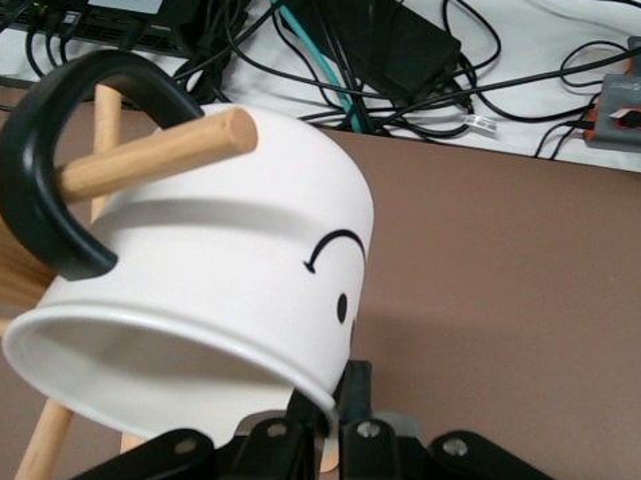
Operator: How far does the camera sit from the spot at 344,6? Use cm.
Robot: In this image, the depth of the spot at 344,6 is roughly 50.8 cm.
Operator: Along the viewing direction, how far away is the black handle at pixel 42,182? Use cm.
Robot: Relative to the camera, the black handle at pixel 42,182 sits at a depth of 11.3 cm.
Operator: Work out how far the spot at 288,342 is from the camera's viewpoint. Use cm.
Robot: The spot at 288,342 is at a depth of 12.8 cm.
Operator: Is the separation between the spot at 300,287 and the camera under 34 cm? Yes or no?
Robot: yes
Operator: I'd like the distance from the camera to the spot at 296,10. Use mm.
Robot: The range from the camera to the spot at 296,10 is 505 mm.
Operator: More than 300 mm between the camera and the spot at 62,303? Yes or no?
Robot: no
